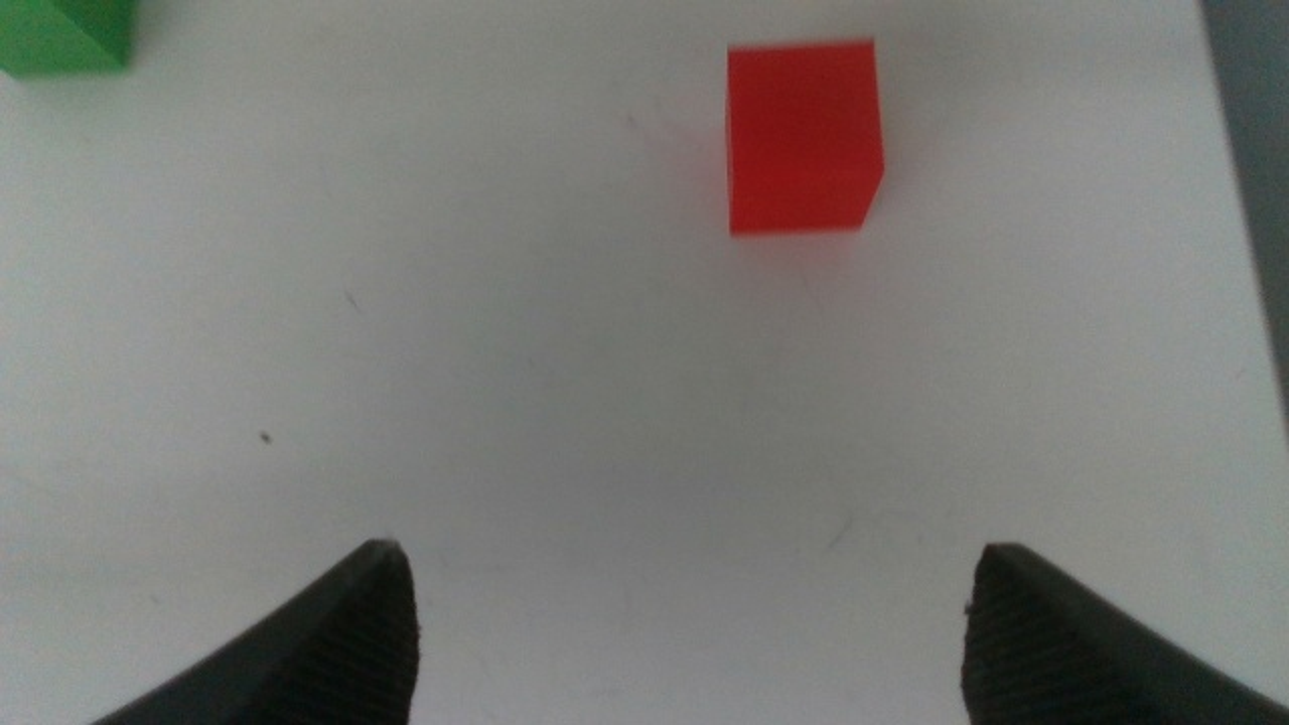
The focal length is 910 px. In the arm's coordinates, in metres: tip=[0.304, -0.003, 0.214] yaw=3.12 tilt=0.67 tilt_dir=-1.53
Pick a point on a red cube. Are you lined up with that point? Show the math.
Red cube: at (802, 117)
Where the gripper would land if it went straight down: (689, 650)
Error right in the picture ≈ 0.039 m
Error up in the picture ≈ 0.168 m
Picture right, in the arm's axes = (cos(yaw), sin(yaw)) = (cos(3.12), sin(3.12)) = (-1.000, 0.022)
Picture up, in the arm's axes = (-sin(yaw), cos(yaw)) = (-0.022, -1.000)
Move = error right * picture right + error up * picture up = 0.039 * (-1.000, 0.022) + 0.168 * (-0.022, -1.000) = (-0.043, -0.167) m
Target = tip + move = (0.304, -0.003) + (-0.043, -0.167) = (0.261, -0.170) m
Distance to move = sqrt((-0.043)^2 + (-0.167)^2) = 0.172 m
Lined up (within 0.02 m)? 0.172 >= 0.02, so no
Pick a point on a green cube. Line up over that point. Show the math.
Green cube: at (65, 37)
Where the gripper would land if it went straight down: (689, 650)
Error right in the picture ≈ -0.242 m
Error up in the picture ≈ 0.227 m
Picture right, in the arm's axes = (cos(yaw), sin(yaw)) = (cos(3.12), sin(3.12)) = (-1.000, 0.022)
Picture up, in the arm's axes = (-sin(yaw), cos(yaw)) = (-0.022, -1.000)
Move = error right * picture right + error up * picture up = -0.242 * (-1.000, 0.022) + 0.227 * (-0.022, -1.000) = (0.237, -0.232) m
Target = tip + move = (0.304, -0.003) + (0.237, -0.232) = (0.541, -0.235) m
Distance to move = sqrt(0.237^2 + (-0.232)^2) = 0.332 m
Lined up already (within 0.02 m)? 0.332 >= 0.02, so no
